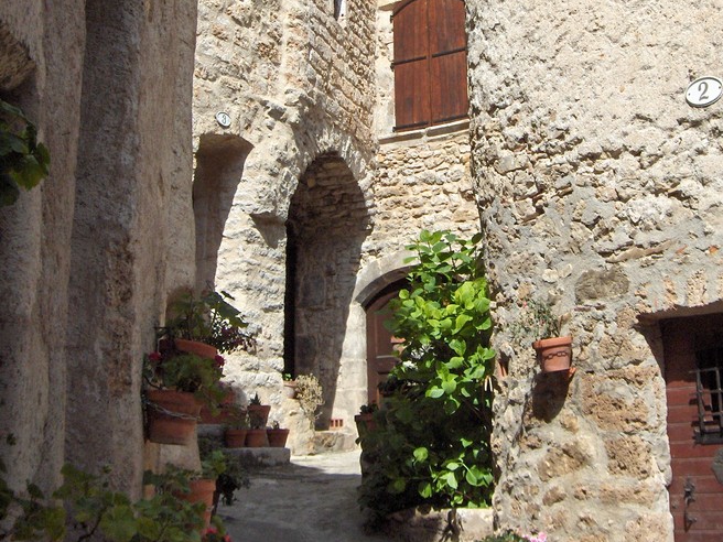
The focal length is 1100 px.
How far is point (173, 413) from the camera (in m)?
3.957
